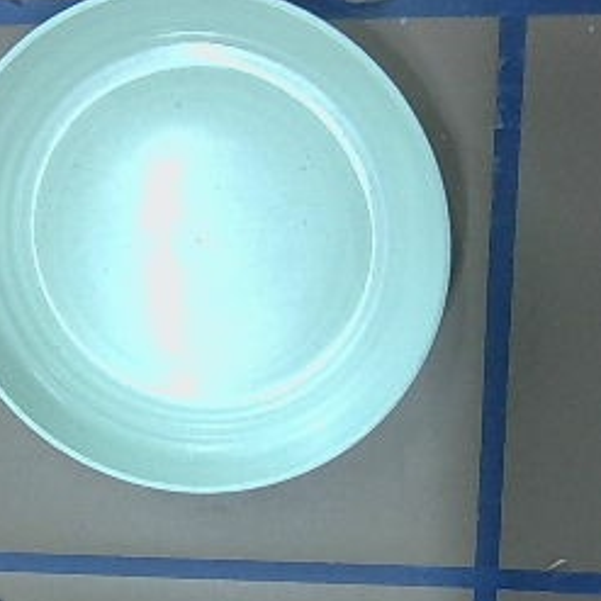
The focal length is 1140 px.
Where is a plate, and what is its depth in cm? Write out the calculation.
Pixel: (191, 229)
Edges: (10, 52), (378, 421)
Size in pixels = sqrt((378 - 10)**2 + (421 - 52)**2) = 521 px
True size ~ 19.8 cm
Distance from the camera = focal length * true size / size in pixels = 1140 * 19.8 / 521 = 43.3 cm
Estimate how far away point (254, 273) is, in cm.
45.3
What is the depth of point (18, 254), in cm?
45.5
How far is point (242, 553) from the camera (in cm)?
49.6
